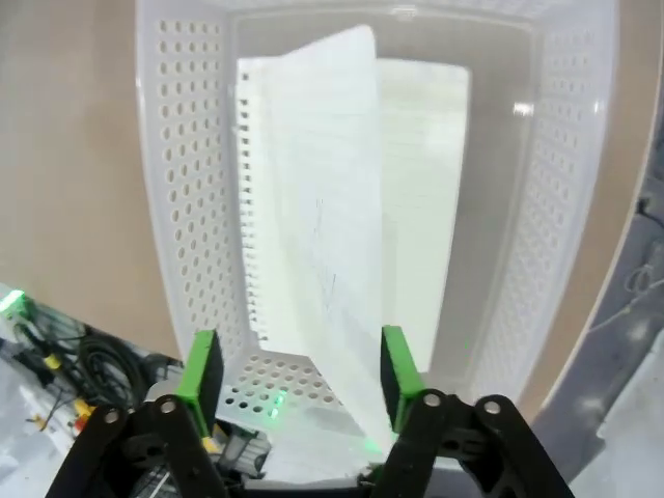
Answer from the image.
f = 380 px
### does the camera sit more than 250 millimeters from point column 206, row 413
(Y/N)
N

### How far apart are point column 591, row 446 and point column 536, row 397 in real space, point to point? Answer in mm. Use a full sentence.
Measured in 3D, the distance from point column 591, row 446 to point column 536, row 397 is 1813 millimeters.

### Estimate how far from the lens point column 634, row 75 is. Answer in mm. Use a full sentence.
The camera depth at point column 634, row 75 is 152 millimeters.

